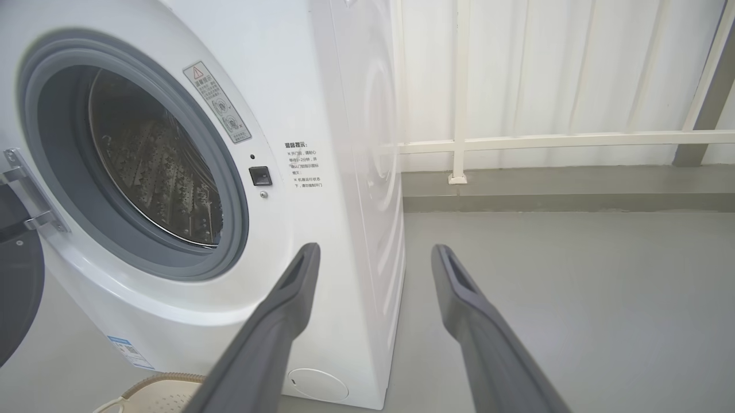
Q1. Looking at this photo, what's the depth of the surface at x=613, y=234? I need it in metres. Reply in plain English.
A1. That's 0.863 metres.

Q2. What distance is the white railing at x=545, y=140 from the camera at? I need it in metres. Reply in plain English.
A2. The white railing at x=545, y=140 sits about 1.045 metres away.

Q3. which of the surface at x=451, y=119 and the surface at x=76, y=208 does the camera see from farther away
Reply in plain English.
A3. The surface at x=451, y=119 sits farther back.

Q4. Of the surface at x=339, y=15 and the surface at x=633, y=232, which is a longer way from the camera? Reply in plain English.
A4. Farther: the surface at x=633, y=232

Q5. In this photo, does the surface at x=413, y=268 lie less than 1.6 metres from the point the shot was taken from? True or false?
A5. True.

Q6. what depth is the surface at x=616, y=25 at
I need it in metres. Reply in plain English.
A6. Its depth is about 0.847 metres.

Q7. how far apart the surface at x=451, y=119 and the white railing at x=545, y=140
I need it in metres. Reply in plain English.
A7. Roughly 0.362 metres.

